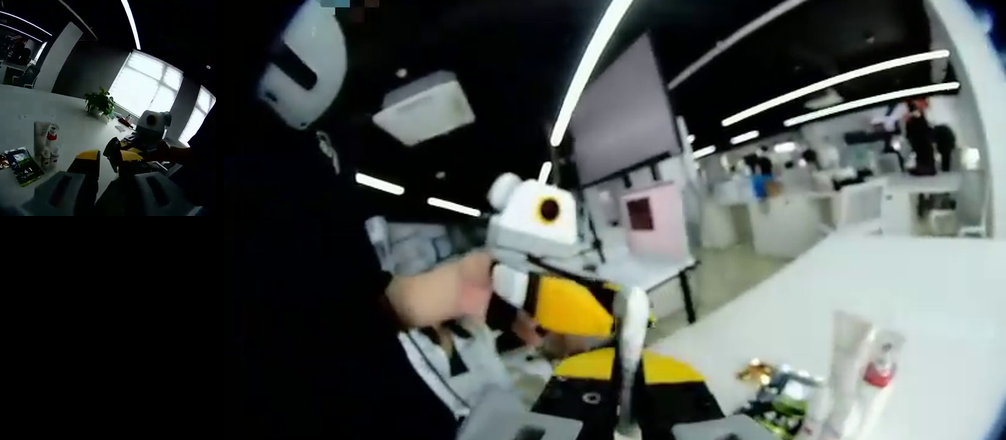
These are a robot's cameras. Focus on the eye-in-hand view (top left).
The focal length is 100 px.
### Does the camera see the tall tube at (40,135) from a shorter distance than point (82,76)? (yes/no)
yes

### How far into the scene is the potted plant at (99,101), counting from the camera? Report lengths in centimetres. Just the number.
111.6

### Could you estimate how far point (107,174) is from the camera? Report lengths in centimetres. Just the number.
39.8

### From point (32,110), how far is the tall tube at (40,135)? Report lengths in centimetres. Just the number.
44.9

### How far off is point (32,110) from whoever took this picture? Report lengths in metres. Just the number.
0.534

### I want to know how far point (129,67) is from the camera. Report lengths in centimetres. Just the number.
260.0

